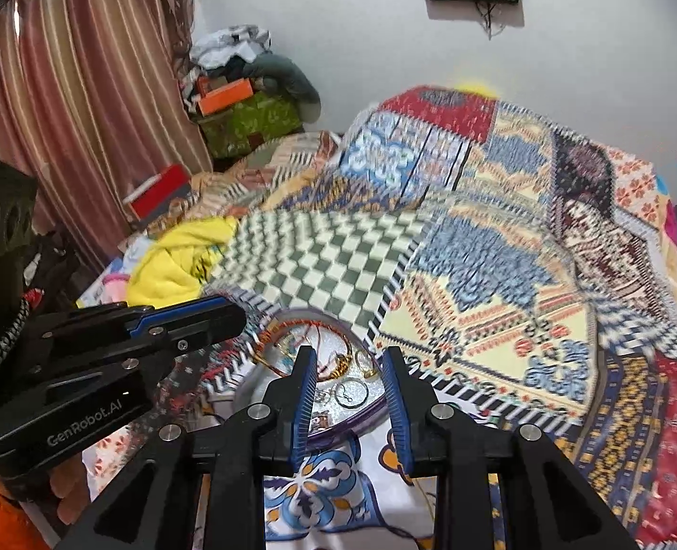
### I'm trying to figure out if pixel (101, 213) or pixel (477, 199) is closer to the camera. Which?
pixel (477, 199)

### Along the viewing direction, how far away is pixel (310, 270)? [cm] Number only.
26.9

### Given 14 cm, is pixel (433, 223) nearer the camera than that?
No

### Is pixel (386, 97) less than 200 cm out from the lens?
Yes

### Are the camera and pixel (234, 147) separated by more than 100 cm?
Yes

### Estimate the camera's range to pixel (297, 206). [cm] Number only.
48.7

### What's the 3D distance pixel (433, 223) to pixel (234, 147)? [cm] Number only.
152.6

